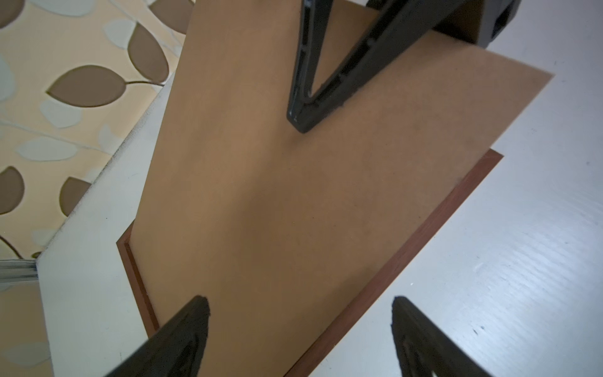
Operator: How far is it from the point at <192, 347> over to the point at <344, 268>? (in centimetres) Roughly is fine. Reply in plain English.
Robot: The estimated distance from the point at <344, 268> to the point at <192, 347> is 7 centimetres.
Operator: How far is it from the point at <404, 200> over to the point at <391, 298>? (in centimetres) Roughly is fine. Reply in plain English.
Robot: The estimated distance from the point at <391, 298> to the point at <404, 200> is 15 centimetres.
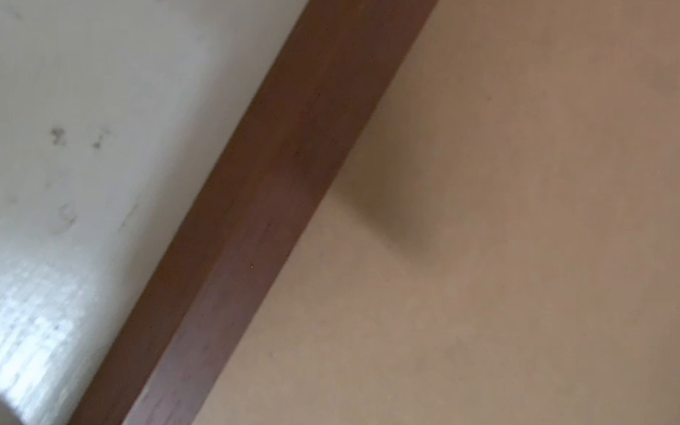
Operator: How far is it from the point at <221, 17> over to the point at <548, 50>? (in centimetres) Roughly is fine. Reply in plain English.
Robot: The estimated distance from the point at <548, 50> to the point at <221, 17> is 9 centimetres.
Operator: How far is it from the point at <160, 4> over to the point at <478, 340>? (in centimetres) Roughly is fine. Reply in plain English.
Robot: The estimated distance from the point at <478, 340> to the point at <160, 4> is 13 centimetres.
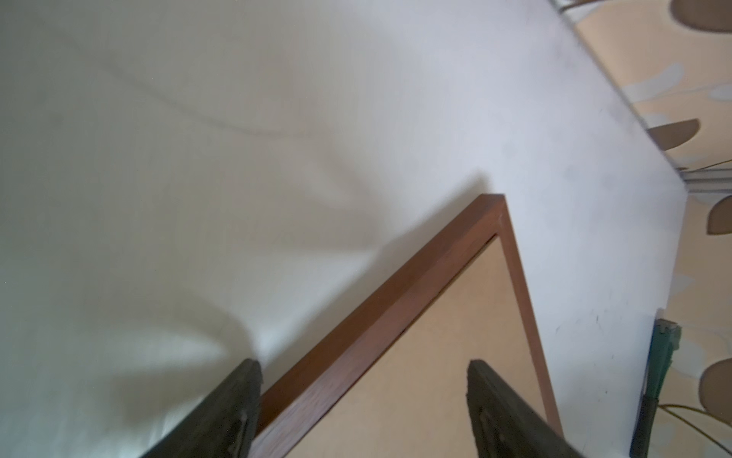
Operator: How far is it from the point at <421, 82> over to the point at <352, 113>? (in centimetres) Roughly is fine. Reply in plain English.
Robot: The estimated distance from the point at <352, 113> to the point at <421, 82> is 4 centimetres.
Operator: How far is it from the point at <245, 212> over to the point at <72, 65>? (in centimetres) Roughly is fine. Reply in plain English.
Robot: The estimated distance from the point at <72, 65> to the point at <245, 212> is 5 centimetres.
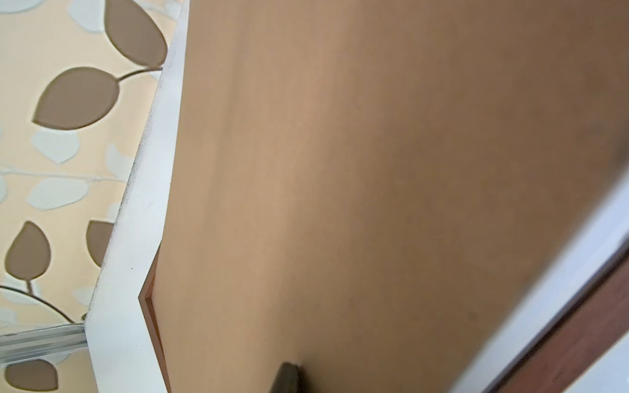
Operator: How far is it from the point at <121, 342> over to the point at <279, 132>? (in centimetres) Roughly is fine. Reply in plain English.
Robot: The estimated distance from the point at <279, 132> to the point at <121, 342> is 50 centimetres.
Operator: How far is it from the point at <594, 347> over to the point at <155, 92>? (in centimetres) Roughly is fine. Reply in plain English.
Robot: The estimated distance from the point at <155, 92> to the point at <594, 347> is 55 centimetres.
